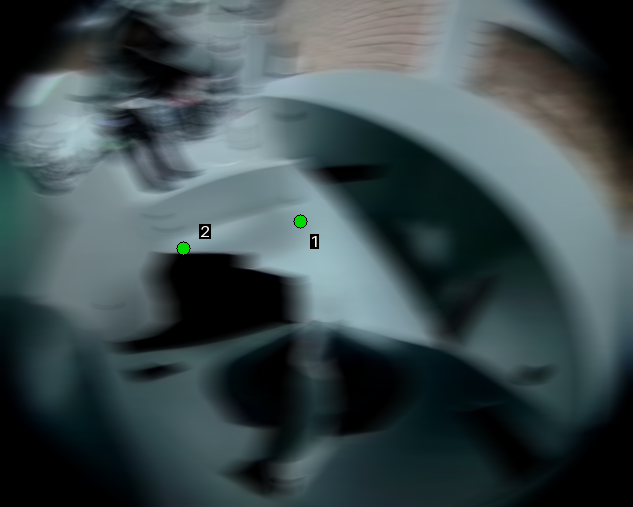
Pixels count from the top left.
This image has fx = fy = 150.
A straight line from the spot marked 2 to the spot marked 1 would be 8 in long.
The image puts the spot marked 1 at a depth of 9 in.
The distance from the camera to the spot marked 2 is 8 in.
